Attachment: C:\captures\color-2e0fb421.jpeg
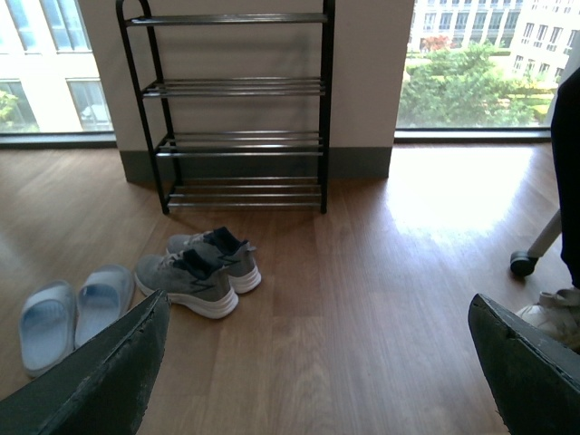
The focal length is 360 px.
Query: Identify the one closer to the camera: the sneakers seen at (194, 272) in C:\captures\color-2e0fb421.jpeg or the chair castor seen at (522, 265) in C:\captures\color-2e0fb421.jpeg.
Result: the sneakers
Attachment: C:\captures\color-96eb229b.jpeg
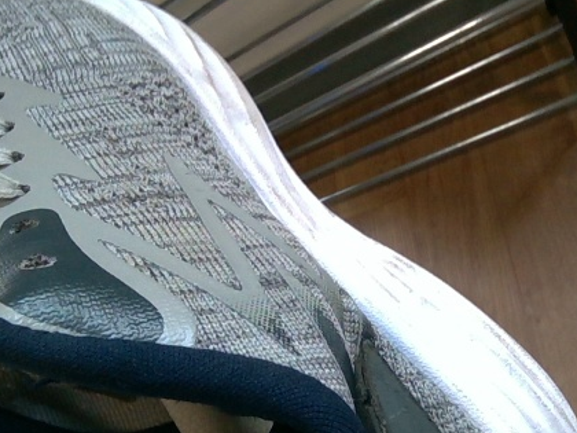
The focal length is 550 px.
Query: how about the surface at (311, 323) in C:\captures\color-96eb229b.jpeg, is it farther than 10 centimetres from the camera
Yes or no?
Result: no
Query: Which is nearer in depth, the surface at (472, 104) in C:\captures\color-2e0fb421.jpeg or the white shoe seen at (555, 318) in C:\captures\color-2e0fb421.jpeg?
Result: the white shoe seen at (555, 318) in C:\captures\color-2e0fb421.jpeg
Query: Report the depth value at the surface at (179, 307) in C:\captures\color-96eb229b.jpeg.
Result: approx. 7.8 centimetres
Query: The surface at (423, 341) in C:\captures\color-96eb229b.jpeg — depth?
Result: approx. 11.4 centimetres
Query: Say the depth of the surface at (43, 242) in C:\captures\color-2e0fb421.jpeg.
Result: approx. 98.6 centimetres
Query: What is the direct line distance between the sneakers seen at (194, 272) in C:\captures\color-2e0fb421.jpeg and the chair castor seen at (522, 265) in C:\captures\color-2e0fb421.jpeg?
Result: approx. 75.7 centimetres
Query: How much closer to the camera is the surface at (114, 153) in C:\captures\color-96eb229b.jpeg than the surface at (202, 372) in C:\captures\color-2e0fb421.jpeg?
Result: 54.6 centimetres
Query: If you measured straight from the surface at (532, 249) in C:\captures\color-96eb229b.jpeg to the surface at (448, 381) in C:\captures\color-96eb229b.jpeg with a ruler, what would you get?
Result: approx. 49.0 centimetres
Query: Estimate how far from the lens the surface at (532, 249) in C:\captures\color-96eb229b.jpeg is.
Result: approx. 54.7 centimetres
